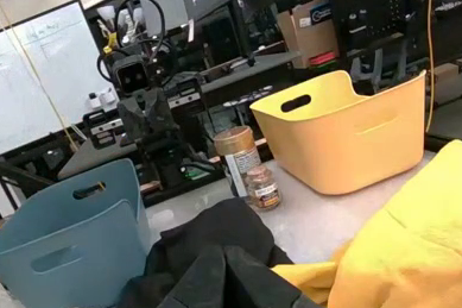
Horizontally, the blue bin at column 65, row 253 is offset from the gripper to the left.
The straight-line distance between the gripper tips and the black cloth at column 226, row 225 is 309 mm.
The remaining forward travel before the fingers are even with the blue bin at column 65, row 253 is 307 mm.
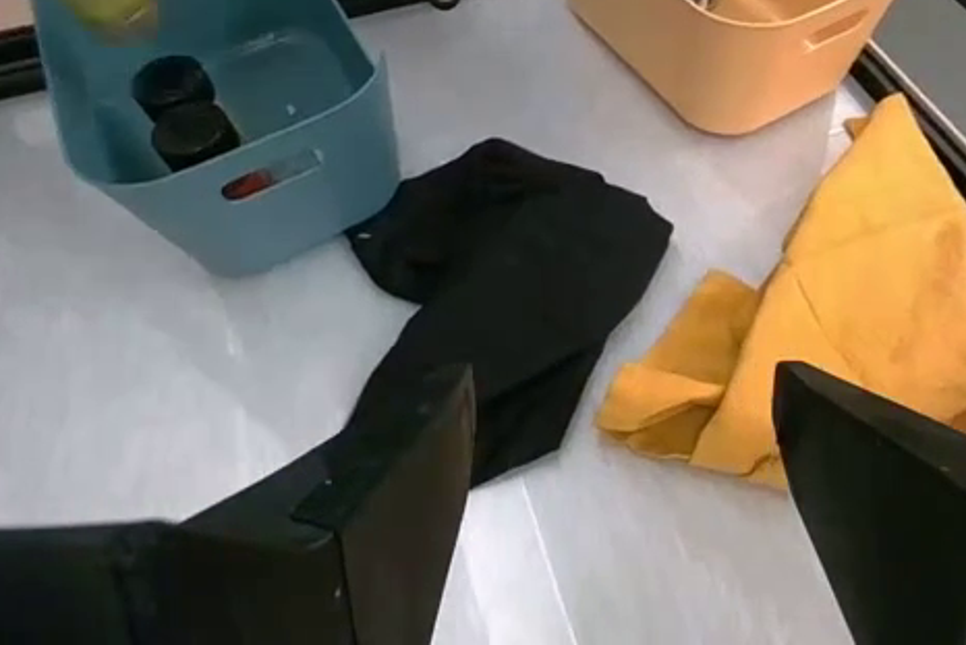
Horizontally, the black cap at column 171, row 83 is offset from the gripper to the left.
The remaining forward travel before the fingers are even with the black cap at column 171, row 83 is 328 mm.
